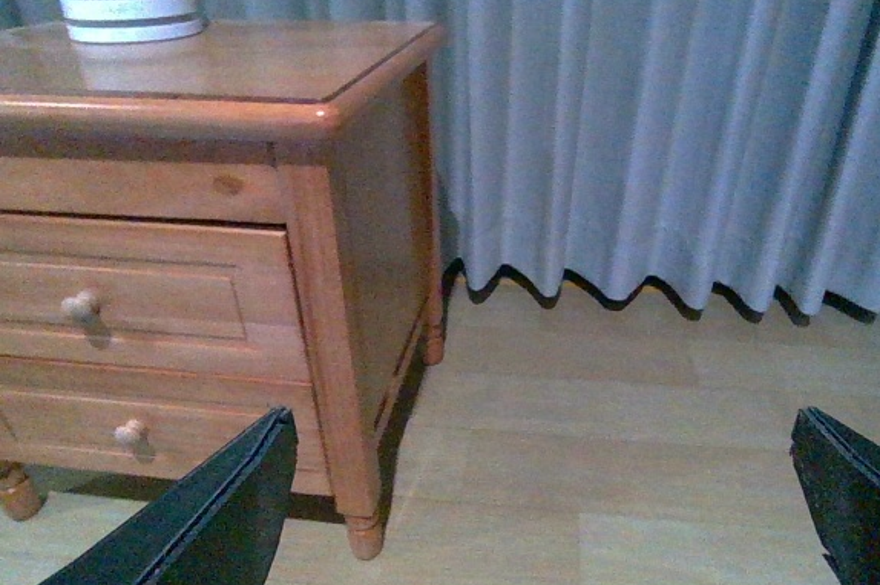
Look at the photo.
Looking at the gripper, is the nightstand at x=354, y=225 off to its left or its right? The nightstand at x=354, y=225? left.
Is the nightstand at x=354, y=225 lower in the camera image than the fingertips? No.
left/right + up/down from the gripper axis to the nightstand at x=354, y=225 It's 0.117 meters to the left and 0.126 meters down.
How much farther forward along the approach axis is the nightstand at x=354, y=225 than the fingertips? I'd say 0.370 meters.
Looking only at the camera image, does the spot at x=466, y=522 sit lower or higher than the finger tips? In the camera image, the spot at x=466, y=522 appears lower than the finger tips.
